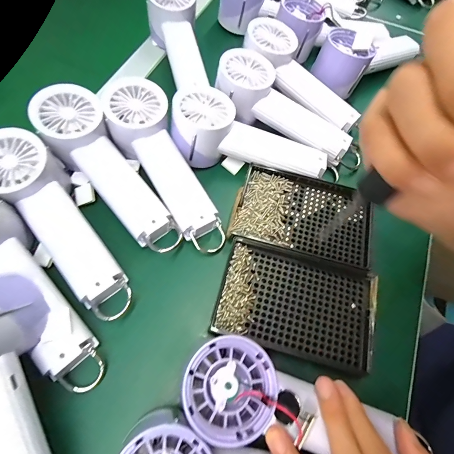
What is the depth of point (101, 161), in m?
0.272
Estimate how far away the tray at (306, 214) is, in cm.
29.9
